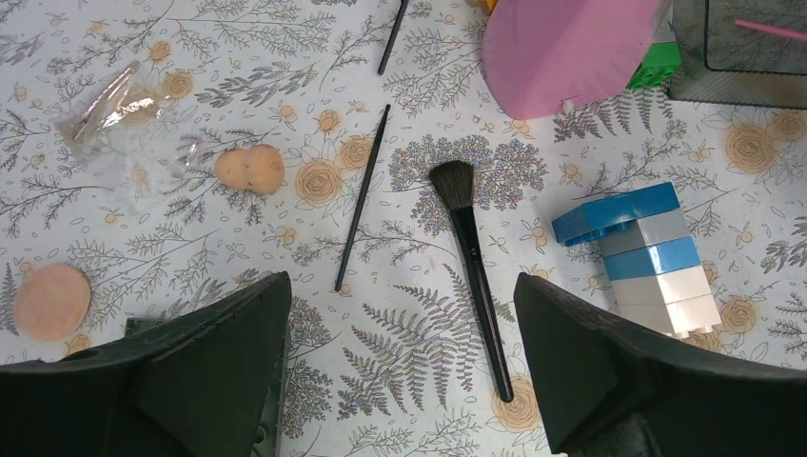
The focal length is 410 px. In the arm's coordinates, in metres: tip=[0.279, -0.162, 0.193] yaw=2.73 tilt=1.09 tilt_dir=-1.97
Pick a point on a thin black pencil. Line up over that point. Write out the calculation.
Thin black pencil: pixel (382, 124)
Going straight down, the gripper lands at: (404, 305)
Error right in the picture ≈ -0.021 m
Error up in the picture ≈ 0.152 m
Picture right, in the arm's axes = (cos(yaw), sin(yaw)) = (cos(2.73), sin(2.73)) = (-0.916, 0.400)
Picture up, in the arm's axes = (-sin(yaw), cos(yaw)) = (-0.400, -0.916)
Move = error right × picture right + error up × picture up = -0.021 × (-0.916, 0.400) + 0.152 × (-0.400, -0.916) = (-0.042, -0.148) m
New position = tip + move = (0.279, -0.162) + (-0.042, -0.148) = (0.237, -0.310) m
Length of the move = √((-0.042)² + (-0.148)²) = 0.154 m
Lined up already (within 0.02 m)? 0.154 ≥ 0.02, so no
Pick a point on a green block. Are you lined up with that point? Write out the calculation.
Green block: pixel (659, 66)
Going straight down, the gripper lands at: (404, 305)
Error right in the picture ≈ 0.204 m
Error up in the picture ≈ 0.188 m
Picture right, in the arm's axes = (cos(yaw), sin(yaw)) = (cos(2.73), sin(2.73)) = (-0.916, 0.400)
Picture up, in the arm's axes = (-sin(yaw), cos(yaw)) = (-0.400, -0.916)
Move = error right × picture right + error up × picture up = 0.204 × (-0.916, 0.400) + 0.188 × (-0.400, -0.916) = (-0.262, -0.091) m
New position = tip + move = (0.279, -0.162) + (-0.262, -0.091) = (0.017, -0.253) m
Length of the move = √((-0.262)² + (-0.091)²) = 0.277 m
Lined up (within 0.02 m)? 0.277 ≥ 0.02, so no
